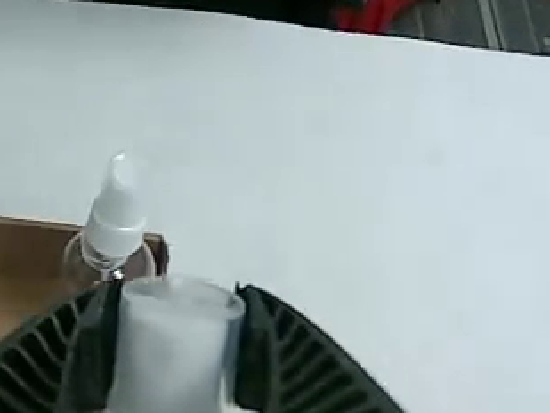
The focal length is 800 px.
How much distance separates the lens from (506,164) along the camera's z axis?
53.3 cm

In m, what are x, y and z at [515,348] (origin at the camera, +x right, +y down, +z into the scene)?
(0.131, 0.078, 0.457)

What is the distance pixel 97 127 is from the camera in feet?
1.65

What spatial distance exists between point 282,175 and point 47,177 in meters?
0.14

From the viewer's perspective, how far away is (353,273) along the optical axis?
468mm

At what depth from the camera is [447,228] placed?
496 millimetres

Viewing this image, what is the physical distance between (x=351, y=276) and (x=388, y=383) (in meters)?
0.07

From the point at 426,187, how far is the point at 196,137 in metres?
0.15

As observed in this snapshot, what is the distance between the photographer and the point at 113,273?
33.0 centimetres

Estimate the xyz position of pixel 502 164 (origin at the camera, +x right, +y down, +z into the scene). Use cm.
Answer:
(14.6, -2.7, 53.3)

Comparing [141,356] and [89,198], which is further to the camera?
[89,198]

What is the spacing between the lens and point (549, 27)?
1820 millimetres

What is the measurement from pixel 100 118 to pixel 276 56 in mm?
135

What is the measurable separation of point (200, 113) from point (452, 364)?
0.22m

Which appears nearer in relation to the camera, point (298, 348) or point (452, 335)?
point (298, 348)

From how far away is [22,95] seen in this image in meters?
0.51

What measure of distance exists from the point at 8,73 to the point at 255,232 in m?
0.20

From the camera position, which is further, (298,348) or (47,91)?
(47,91)

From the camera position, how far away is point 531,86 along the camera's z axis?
22.78 inches

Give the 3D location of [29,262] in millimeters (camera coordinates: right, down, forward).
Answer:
(-128, 29, 410)

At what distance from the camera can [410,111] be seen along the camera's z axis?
0.55 m
